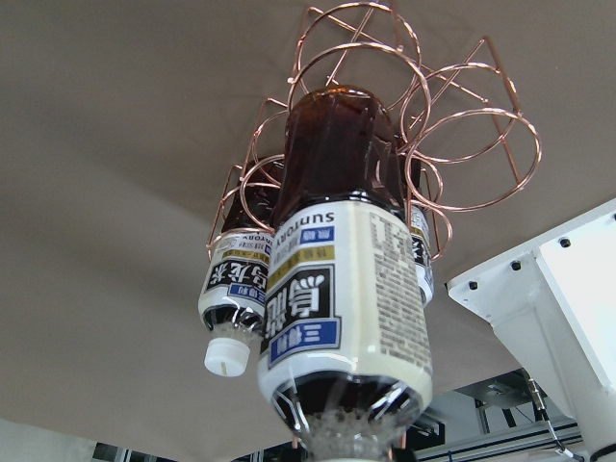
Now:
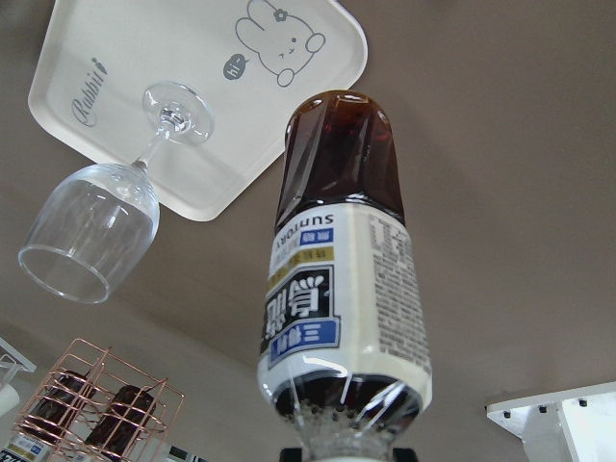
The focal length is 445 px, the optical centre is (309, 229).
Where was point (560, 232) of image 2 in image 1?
out of view
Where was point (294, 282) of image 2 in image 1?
moved
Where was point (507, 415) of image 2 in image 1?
[473, 285]
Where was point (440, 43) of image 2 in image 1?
out of view
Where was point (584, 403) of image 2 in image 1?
[567, 242]
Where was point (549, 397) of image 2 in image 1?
[523, 247]
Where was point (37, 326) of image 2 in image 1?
out of view
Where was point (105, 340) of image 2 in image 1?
out of view
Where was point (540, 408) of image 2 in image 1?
[513, 265]
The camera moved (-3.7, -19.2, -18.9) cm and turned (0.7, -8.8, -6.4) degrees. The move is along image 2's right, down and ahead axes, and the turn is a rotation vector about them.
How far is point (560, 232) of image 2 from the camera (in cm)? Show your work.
Same point in image 1: out of view, so can't triangulate
Estimated depth ≈ 44.3 cm
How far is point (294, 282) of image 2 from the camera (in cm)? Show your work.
Same point in image 1: it moved, so can't triangulate
Estimated depth ≈ 17.1 cm
